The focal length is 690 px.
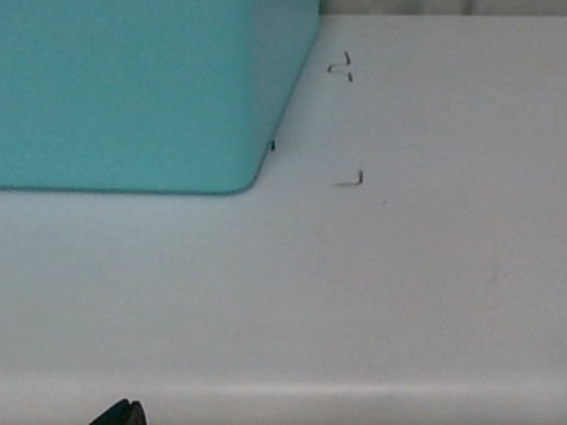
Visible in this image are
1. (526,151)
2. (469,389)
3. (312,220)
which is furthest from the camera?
(526,151)

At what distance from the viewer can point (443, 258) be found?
28.3cm

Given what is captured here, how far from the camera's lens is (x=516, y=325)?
9.52 inches

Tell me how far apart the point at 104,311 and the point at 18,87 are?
0.11m

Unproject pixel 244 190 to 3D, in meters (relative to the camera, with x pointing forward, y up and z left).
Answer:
(0.335, 0.010, 0.018)

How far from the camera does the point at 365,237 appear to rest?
0.978 ft

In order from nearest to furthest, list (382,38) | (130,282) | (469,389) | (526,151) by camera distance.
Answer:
(469,389), (130,282), (526,151), (382,38)

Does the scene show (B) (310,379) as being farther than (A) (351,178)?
No

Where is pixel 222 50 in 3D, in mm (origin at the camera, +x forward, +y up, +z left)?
(291, 66, 24)

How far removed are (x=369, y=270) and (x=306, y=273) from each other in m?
0.03

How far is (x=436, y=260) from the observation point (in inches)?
11.10

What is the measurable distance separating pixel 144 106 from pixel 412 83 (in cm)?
22.5

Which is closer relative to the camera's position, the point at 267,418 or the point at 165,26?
the point at 267,418

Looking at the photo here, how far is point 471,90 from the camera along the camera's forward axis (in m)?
0.46

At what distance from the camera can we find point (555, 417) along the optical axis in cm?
21.1

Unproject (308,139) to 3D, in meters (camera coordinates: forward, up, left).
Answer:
(0.393, 0.041, -0.015)

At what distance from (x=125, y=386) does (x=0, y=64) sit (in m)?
0.16

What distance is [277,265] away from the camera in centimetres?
28.1

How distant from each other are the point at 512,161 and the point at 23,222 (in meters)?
0.24

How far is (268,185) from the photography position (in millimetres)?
341

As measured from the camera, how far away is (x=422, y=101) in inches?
17.51

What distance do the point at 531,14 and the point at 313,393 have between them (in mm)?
472

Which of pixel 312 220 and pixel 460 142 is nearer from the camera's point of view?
pixel 312 220
